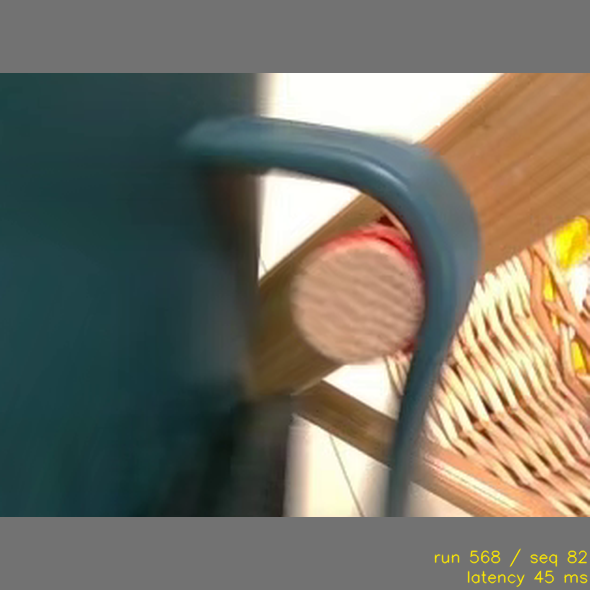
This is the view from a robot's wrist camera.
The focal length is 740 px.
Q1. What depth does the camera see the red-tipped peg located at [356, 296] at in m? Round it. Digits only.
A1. 0.09

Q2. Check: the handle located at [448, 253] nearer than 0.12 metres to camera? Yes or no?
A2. Yes.

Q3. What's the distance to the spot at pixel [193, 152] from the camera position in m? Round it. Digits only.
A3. 0.09

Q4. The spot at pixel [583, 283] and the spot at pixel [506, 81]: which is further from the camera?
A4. spot at pixel [583, 283]

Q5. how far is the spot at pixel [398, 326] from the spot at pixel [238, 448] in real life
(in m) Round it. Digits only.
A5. 0.02

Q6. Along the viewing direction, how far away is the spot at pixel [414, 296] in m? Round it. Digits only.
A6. 0.08

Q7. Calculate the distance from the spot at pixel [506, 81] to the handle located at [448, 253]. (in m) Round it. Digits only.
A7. 0.03

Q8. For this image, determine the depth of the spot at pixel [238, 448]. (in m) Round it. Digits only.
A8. 0.08

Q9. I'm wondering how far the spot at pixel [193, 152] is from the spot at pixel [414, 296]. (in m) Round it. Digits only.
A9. 0.03

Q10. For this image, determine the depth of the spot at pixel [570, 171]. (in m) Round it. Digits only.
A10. 0.10

